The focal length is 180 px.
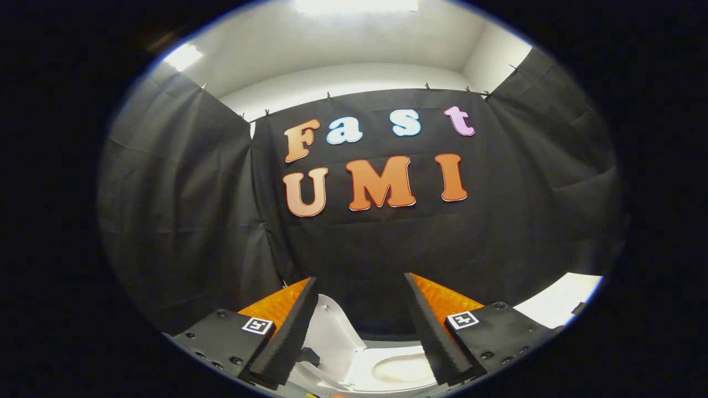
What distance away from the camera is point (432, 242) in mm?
979

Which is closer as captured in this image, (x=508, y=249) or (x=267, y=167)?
(x=508, y=249)

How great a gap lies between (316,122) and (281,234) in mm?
940

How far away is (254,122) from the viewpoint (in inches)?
50.92

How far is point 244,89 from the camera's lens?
1.558m

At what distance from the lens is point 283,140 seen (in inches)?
47.01

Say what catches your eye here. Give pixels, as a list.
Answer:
- seat ring (400, 370)

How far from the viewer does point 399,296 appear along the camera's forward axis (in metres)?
0.968

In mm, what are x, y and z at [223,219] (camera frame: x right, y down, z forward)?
(-799, 91, 846)

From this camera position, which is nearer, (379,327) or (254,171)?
(379,327)

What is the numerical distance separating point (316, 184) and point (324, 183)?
59 mm

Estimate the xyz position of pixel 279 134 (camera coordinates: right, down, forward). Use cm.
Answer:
(-62.7, -64.2, 121.2)

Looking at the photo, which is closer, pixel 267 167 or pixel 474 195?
pixel 474 195

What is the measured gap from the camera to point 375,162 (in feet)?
3.506

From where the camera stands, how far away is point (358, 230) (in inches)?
40.99

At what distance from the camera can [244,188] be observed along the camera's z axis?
1.053m

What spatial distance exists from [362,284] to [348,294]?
0.438 ft

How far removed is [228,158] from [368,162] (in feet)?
3.148
